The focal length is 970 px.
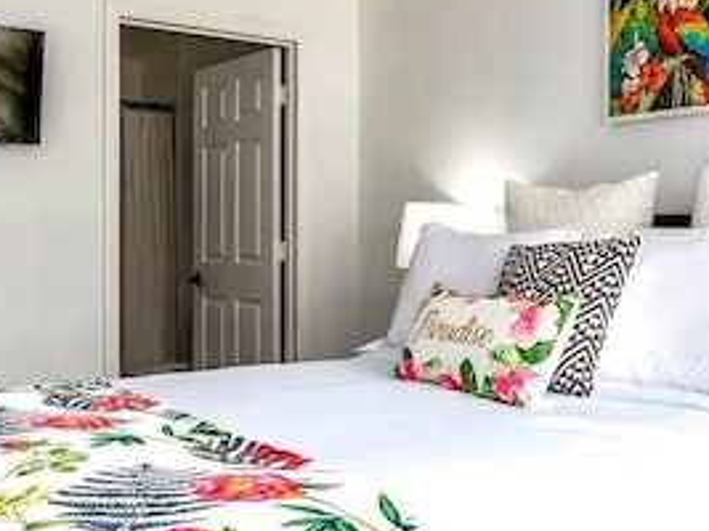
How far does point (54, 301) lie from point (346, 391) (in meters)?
2.05

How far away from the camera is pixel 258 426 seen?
76.1 inches

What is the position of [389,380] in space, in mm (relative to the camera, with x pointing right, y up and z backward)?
(91, -282, -2439)

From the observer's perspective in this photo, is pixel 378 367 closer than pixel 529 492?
No

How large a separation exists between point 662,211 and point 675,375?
0.94 m

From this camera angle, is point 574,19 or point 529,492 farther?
point 574,19

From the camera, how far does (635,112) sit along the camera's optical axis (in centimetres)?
300

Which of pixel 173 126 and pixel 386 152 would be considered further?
pixel 173 126

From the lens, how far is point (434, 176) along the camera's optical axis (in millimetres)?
4085

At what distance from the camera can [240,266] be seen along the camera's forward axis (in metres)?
4.86

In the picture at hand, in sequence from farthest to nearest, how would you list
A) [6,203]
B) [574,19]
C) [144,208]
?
1. [144,208]
2. [6,203]
3. [574,19]

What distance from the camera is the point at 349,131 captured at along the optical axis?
4615 millimetres

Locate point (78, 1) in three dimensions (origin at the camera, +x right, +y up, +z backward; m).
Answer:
(-1.08, 1.05, -3.92)

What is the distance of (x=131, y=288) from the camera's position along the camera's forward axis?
6.34 m

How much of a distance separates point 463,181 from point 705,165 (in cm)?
131

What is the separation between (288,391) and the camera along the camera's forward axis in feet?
7.57

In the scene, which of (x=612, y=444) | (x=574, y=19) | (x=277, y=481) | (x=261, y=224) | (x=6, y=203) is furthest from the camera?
(x=261, y=224)

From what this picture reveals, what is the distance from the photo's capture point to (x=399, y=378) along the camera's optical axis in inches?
97.0

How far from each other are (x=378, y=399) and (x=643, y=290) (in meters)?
0.68

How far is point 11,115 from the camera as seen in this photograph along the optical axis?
12.4ft

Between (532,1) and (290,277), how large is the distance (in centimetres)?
176

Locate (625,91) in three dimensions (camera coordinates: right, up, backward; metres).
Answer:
(0.88, 0.56, -3.03)

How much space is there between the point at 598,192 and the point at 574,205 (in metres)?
0.09
